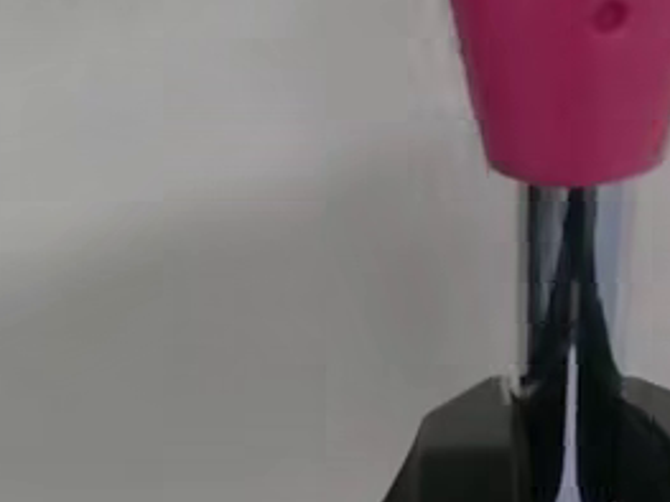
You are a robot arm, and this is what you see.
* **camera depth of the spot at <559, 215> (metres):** 0.077
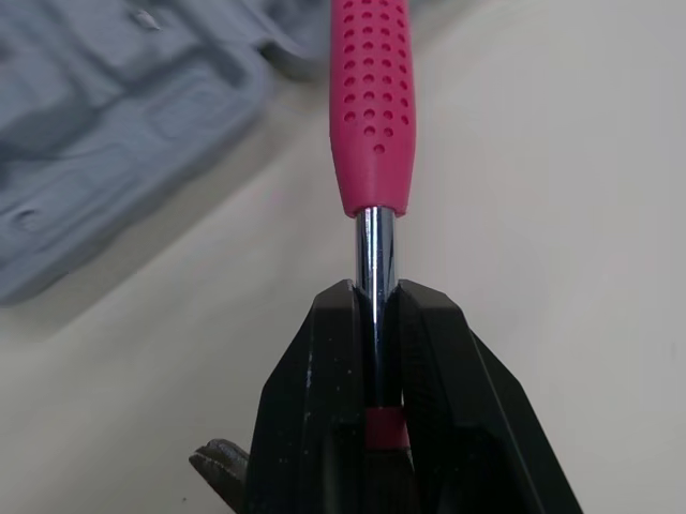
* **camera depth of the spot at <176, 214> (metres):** 0.140
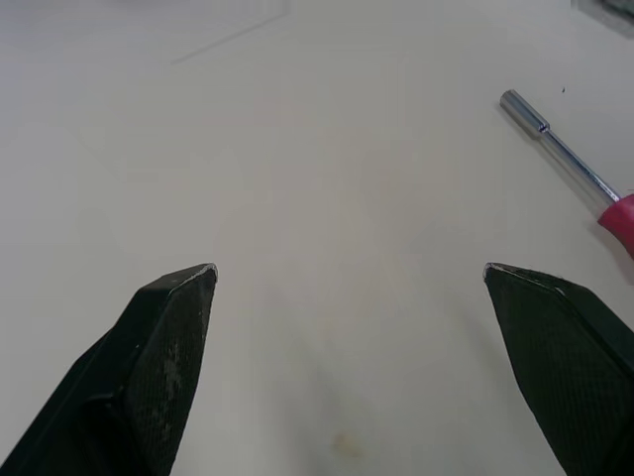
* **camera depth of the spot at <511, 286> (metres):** 0.090
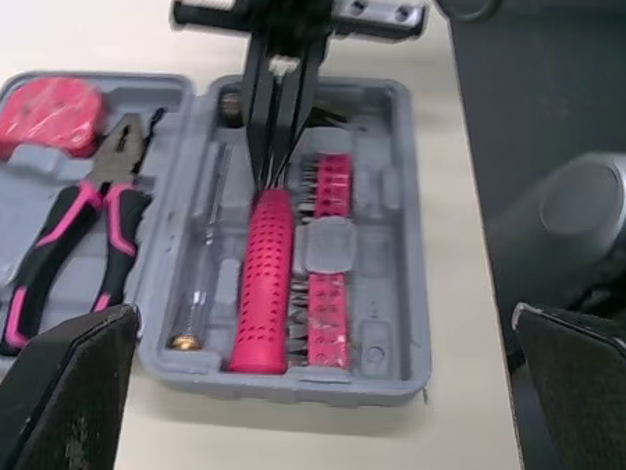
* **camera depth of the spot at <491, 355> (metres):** 0.243
